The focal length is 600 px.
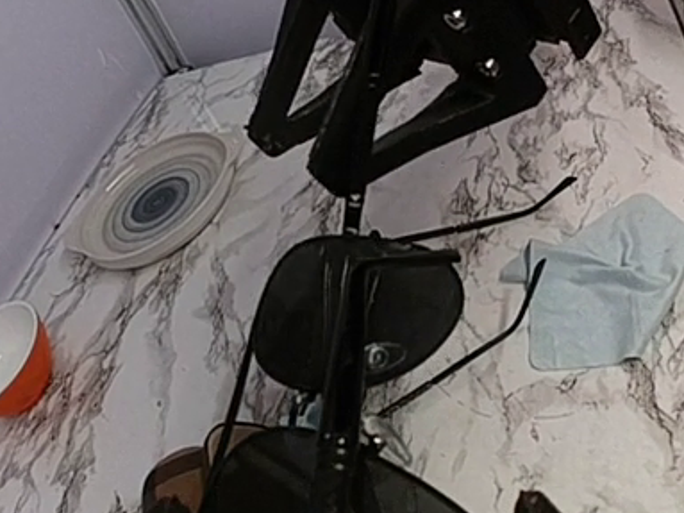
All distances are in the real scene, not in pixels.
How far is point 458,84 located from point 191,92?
0.67 metres

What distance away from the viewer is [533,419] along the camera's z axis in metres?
0.33

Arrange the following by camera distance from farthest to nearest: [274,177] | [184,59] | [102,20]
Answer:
[184,59] > [102,20] > [274,177]

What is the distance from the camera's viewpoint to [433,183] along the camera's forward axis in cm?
49.0

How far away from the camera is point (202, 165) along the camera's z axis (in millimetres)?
623

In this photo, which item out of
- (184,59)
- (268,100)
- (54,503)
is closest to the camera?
(268,100)

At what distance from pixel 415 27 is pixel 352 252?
6.6cm

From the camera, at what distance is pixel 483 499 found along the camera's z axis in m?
0.31

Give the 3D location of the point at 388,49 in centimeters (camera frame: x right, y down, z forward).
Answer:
(1.3, -5.8, 16.2)

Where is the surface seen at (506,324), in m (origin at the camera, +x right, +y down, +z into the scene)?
(0.106, 0.044, 0.380)

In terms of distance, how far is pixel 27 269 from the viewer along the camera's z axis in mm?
651

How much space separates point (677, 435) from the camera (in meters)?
0.29

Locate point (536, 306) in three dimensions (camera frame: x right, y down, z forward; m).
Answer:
(0.125, 0.033, 0.377)

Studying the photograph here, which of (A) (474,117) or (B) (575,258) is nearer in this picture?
(A) (474,117)

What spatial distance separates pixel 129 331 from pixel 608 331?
38.6 cm

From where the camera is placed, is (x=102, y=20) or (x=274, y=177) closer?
(x=274, y=177)

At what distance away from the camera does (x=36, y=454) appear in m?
0.45

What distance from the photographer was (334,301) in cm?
14.9

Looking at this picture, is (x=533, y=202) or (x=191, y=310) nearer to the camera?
(x=533, y=202)

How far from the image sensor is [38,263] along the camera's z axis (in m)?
0.65

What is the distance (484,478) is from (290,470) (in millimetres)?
244

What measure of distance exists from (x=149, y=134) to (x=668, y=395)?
0.67 m

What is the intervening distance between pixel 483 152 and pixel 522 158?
0.04 m
